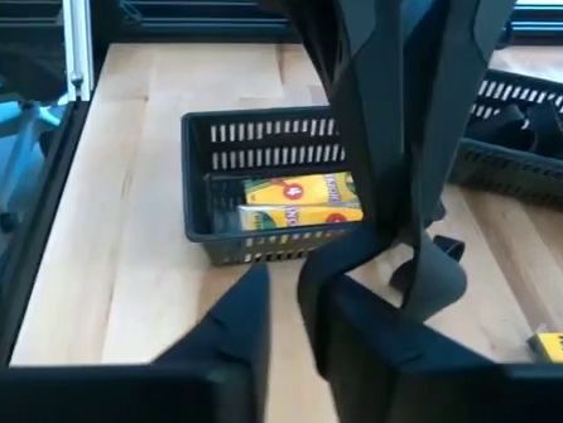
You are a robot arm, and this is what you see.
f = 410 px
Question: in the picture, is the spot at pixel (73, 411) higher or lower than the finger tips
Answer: lower

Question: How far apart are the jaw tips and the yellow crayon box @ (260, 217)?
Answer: 16.3 centimeters

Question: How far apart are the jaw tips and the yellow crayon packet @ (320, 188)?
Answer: 19.5 centimeters

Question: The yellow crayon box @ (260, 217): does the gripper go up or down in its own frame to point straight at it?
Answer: down

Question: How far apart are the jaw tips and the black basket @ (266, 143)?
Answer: 21.5 centimeters

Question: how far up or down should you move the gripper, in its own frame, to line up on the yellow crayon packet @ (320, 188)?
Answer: down by 3.7 centimeters

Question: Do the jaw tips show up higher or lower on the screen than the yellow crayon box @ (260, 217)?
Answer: lower

